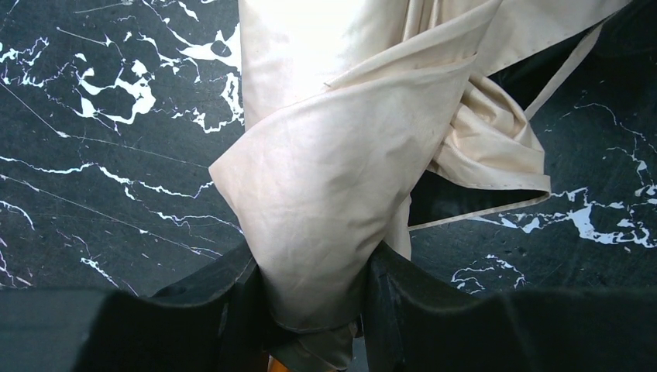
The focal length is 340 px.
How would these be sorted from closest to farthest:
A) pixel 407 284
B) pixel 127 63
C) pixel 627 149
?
pixel 407 284 < pixel 627 149 < pixel 127 63

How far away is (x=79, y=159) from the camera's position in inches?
6.57

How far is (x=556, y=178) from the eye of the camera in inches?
5.55

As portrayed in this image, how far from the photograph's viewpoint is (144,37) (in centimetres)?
15.5

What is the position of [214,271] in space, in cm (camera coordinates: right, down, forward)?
(-2.9, 2.2, 9.1)

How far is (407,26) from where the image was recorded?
0.090m

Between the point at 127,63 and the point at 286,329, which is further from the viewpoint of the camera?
the point at 127,63

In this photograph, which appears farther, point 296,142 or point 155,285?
point 155,285

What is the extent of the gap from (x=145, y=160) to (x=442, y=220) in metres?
0.142

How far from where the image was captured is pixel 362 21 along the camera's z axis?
0.085m

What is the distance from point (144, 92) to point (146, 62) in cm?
1.4

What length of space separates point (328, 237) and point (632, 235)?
13.8 cm

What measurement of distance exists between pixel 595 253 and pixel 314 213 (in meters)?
0.132

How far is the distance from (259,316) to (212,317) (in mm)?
41

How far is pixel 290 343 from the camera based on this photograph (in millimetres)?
105

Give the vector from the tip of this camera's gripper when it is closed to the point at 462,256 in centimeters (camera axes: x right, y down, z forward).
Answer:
(6.5, 1.2, 0.0)

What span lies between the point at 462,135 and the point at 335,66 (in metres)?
0.048

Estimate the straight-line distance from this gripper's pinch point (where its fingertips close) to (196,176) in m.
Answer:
0.064

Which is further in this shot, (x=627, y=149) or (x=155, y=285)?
(x=155, y=285)

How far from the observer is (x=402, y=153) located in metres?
0.095

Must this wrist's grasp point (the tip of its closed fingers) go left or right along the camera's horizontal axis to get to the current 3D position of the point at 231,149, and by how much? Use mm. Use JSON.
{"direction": "left", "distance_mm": 25}

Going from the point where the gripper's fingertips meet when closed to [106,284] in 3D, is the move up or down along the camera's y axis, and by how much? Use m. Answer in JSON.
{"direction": "down", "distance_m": 0.033}

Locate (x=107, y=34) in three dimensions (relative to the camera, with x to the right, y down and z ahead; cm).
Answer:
(-10.2, -7.3, 15.7)

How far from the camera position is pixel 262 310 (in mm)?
98

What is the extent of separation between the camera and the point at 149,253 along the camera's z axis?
0.553 ft

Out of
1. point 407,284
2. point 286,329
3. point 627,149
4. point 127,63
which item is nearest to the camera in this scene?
point 407,284

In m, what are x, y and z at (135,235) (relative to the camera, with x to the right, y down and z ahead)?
(-0.095, 0.024, 0.168)
